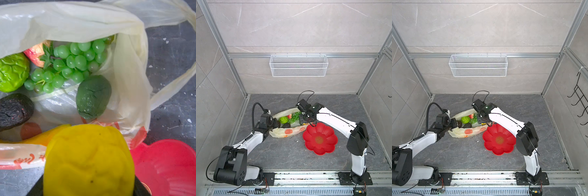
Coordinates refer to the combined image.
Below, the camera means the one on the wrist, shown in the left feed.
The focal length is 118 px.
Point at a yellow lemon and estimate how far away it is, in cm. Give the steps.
Location: (87, 154)
Edges: (44, 167), (134, 167)
Span in pixels = 134 − 44 = 90 px
Actual span ≈ 5.5 cm
Depth = focal length × actual span ÷ span in pixels = 118 × 5.5 ÷ 90 = 7.2 cm
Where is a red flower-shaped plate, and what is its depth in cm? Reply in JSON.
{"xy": [184, 173], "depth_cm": 20.5}
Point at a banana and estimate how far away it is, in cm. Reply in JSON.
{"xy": [38, 139], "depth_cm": 20.5}
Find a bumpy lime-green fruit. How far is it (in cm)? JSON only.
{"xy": [1, 72], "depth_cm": 17.4}
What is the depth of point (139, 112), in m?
0.17
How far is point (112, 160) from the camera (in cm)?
7.0
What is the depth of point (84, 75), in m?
0.20
